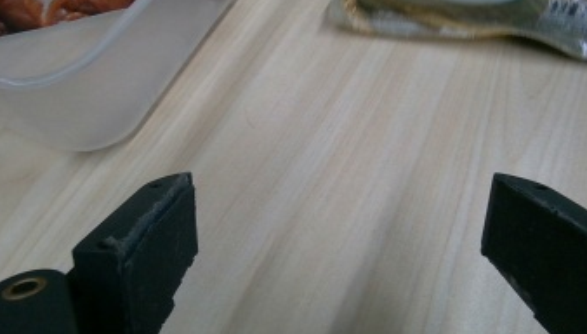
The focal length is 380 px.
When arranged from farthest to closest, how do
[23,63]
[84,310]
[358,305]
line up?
[23,63] > [358,305] > [84,310]

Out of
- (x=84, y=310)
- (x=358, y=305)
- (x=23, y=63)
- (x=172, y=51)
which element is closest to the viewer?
(x=84, y=310)

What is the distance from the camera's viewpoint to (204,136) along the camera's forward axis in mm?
159

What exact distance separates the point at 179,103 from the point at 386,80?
0.310 feet

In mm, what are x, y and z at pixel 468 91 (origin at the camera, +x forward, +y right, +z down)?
(173, 82, -35)

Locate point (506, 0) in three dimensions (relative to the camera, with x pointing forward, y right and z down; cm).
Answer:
(17.8, 10.3, -8.0)

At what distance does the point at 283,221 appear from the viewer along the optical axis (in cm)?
14.2

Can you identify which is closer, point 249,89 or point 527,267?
point 527,267

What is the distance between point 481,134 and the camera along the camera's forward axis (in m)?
0.162

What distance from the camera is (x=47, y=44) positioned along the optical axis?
0.182 meters

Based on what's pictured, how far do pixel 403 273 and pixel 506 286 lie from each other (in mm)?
37

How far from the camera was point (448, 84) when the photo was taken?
17.5 centimetres

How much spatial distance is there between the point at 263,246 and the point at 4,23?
0.511 feet

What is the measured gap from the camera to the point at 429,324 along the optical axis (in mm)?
125

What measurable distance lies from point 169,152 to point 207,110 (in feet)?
0.082

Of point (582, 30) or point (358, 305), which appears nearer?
point (358, 305)

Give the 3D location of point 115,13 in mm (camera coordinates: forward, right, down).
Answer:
(186, -86, -75)

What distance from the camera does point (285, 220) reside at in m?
0.142

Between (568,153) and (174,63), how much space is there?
0.565 ft

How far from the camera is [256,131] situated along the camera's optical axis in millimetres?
161

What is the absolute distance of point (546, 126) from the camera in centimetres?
16.4

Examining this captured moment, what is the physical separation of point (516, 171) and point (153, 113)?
0.156 m

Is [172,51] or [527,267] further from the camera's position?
[172,51]
